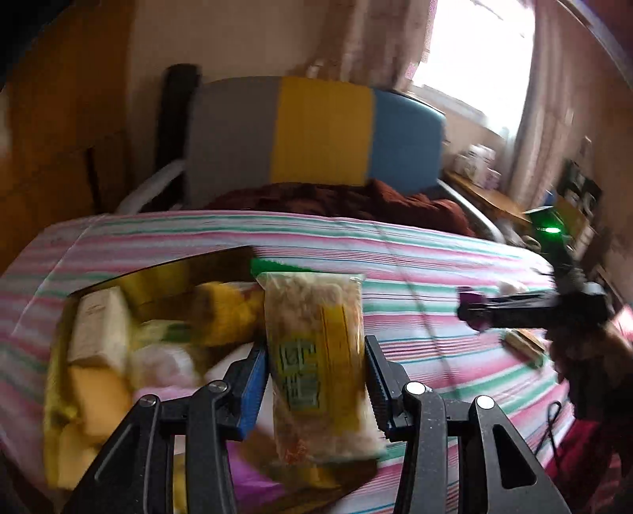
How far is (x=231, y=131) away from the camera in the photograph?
78.8cm

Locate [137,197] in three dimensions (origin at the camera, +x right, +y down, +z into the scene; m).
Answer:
(-0.523, -0.234, 0.549)

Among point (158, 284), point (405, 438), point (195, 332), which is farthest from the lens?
point (158, 284)

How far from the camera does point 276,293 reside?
0.363 feet

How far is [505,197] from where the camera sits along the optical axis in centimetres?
114.0

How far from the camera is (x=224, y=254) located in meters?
0.281

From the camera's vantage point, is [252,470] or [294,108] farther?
[294,108]

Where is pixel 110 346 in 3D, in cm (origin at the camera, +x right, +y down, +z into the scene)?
(-20.5, 6.9, 17.3)

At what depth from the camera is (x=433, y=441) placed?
4.9 cm

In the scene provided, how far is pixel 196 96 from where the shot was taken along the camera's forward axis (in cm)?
70.1

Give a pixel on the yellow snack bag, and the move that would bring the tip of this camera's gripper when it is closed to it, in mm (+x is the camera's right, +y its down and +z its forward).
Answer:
(317, 356), offset (1, -1, -31)

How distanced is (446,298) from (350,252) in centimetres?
17.7

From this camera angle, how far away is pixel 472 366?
0.250m

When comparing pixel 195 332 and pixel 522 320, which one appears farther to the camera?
pixel 195 332

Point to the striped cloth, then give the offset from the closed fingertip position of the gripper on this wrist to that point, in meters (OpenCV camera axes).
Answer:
(396, 253), offset (0.146, -0.077, 0.290)

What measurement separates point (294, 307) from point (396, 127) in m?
1.032

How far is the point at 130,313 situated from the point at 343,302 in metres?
0.289

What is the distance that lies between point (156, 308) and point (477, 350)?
0.432m

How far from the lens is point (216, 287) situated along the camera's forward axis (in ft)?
0.727
